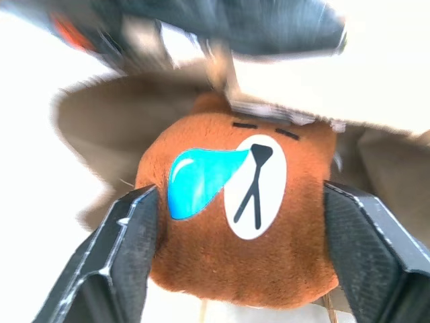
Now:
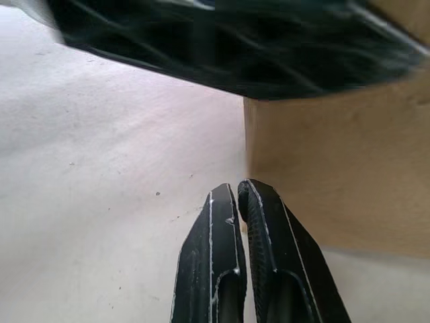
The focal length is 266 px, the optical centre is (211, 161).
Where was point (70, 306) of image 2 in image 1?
out of view
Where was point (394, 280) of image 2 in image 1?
out of view
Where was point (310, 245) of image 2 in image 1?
on the gripper
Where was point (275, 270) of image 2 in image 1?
on the gripper
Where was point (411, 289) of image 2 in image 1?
out of view
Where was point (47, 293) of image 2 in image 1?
out of view
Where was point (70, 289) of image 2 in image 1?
out of view
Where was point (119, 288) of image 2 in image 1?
out of view
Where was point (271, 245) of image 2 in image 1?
on the gripper
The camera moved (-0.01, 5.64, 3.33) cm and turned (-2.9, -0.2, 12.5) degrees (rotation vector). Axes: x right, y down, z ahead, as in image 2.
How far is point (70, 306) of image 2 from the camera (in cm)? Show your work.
In image 1: out of view, so can't triangulate
Depth: about 11.7 cm
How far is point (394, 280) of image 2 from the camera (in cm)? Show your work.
In image 1: out of view, so can't triangulate
Depth: about 11.2 cm
